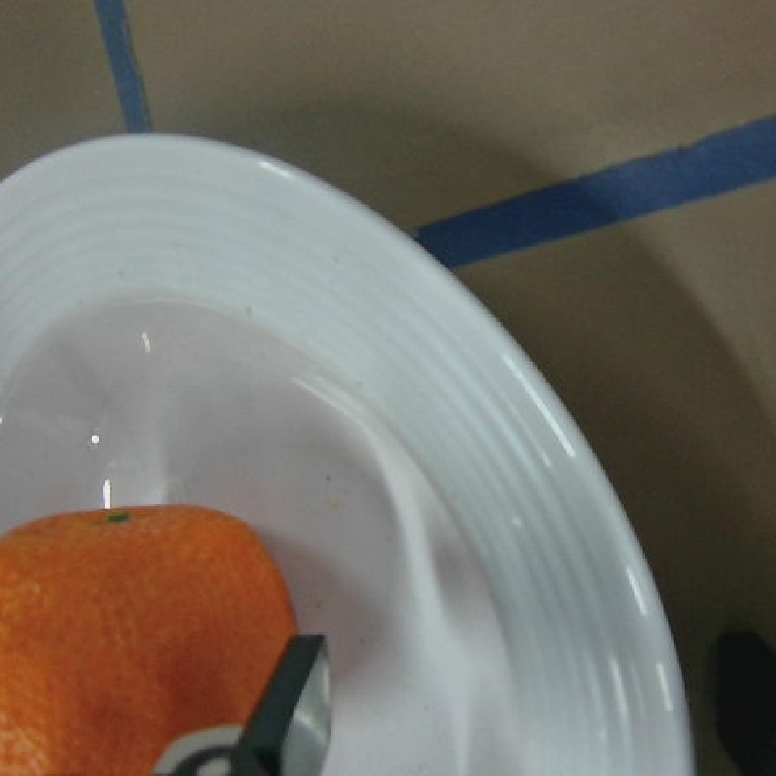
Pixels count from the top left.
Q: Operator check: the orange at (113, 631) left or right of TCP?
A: left
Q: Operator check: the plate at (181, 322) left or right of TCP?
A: left
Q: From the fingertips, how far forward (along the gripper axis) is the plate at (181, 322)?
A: 0.8 cm
